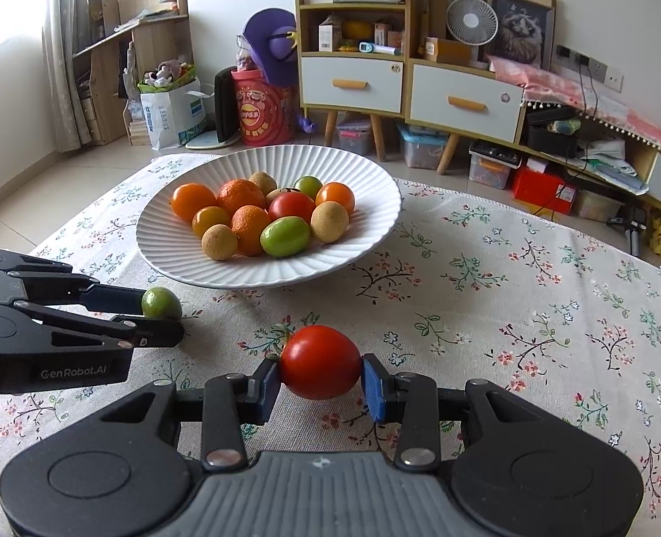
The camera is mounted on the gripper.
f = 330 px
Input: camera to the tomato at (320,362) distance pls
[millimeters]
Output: 126 mm.
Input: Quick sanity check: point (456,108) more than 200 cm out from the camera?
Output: No.
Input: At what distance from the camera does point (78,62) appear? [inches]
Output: 51.2 in.
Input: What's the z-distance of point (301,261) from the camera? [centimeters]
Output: 20.9 cm.
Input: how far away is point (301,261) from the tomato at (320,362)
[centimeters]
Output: 9.4 cm.
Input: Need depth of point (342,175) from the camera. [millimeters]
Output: 292 mm.
